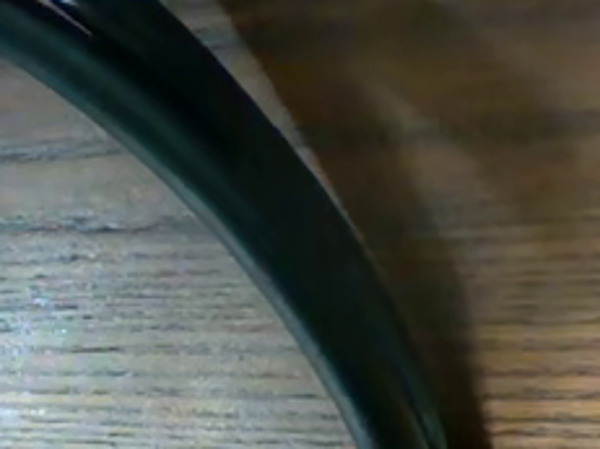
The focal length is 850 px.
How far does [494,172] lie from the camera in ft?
0.252

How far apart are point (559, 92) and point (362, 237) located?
0.025 meters

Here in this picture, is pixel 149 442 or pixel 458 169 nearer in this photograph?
pixel 458 169

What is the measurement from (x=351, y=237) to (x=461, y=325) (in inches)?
0.60

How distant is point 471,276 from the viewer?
0.083 meters

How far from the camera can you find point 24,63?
8.1cm

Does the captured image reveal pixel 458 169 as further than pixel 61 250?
No

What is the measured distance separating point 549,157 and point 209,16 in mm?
34

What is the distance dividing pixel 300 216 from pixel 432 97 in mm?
16

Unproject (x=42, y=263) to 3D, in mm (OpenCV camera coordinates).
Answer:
(-29, 5, 104)

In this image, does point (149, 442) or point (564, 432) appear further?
point (149, 442)

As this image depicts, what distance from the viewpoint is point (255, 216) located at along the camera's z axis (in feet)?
0.259

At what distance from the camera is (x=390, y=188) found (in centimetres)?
8.2

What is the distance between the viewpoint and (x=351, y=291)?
81 millimetres

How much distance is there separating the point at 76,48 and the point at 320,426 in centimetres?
5.0

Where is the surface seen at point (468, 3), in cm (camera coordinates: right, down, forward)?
(1.4, -1.9, 7.1)

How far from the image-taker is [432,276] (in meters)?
0.084

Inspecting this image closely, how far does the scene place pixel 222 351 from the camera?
100mm

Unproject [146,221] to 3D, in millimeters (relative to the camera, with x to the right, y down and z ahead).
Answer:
(-16, 0, 95)

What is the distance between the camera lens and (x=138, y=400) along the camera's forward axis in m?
0.109
